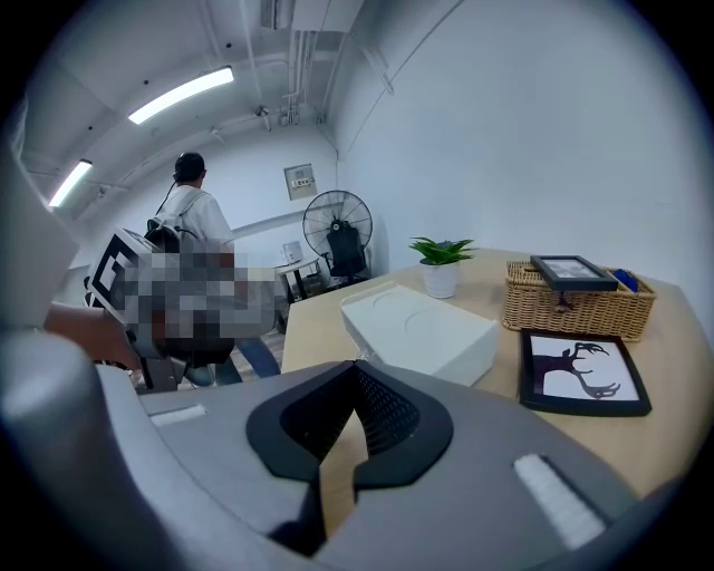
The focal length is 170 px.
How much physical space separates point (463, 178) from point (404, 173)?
1.917 feet

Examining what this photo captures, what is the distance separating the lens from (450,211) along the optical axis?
3.036 feet

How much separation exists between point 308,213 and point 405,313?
1.784 metres

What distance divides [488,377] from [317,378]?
0.793ft

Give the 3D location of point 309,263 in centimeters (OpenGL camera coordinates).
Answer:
(-51.9, 17.8, -176.7)

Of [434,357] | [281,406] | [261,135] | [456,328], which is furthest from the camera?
[261,135]

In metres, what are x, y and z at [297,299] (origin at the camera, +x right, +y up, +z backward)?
(-0.940, -0.299, -2.522)

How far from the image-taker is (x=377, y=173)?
5.139 ft

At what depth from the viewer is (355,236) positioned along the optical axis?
2.119 m

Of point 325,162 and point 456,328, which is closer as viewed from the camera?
point 456,328

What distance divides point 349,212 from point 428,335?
194.8 centimetres

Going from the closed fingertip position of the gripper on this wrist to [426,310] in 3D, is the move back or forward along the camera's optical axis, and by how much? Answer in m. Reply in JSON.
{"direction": "forward", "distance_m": 0.144}

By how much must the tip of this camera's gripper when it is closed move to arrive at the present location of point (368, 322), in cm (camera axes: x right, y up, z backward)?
(2.5, -1.6, -15.9)

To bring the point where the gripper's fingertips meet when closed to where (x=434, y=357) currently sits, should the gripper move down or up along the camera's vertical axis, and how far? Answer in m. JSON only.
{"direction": "down", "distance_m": 0.028}

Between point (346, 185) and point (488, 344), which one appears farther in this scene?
point (346, 185)

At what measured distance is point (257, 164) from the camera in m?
2.170

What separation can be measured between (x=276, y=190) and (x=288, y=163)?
1.639 feet

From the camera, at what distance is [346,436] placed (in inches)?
6.25

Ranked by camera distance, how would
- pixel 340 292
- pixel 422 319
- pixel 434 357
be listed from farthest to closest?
pixel 340 292 → pixel 422 319 → pixel 434 357

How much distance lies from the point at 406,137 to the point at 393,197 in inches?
21.39

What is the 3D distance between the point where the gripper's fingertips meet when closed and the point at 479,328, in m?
0.168

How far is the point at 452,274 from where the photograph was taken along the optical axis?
38.4 cm

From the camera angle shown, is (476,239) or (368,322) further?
(476,239)

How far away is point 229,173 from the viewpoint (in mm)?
2054

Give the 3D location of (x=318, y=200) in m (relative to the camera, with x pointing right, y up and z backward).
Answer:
(-0.431, 0.879, -1.720)

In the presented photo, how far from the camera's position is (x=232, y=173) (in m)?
2.073

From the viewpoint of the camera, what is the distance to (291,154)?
2.302 metres
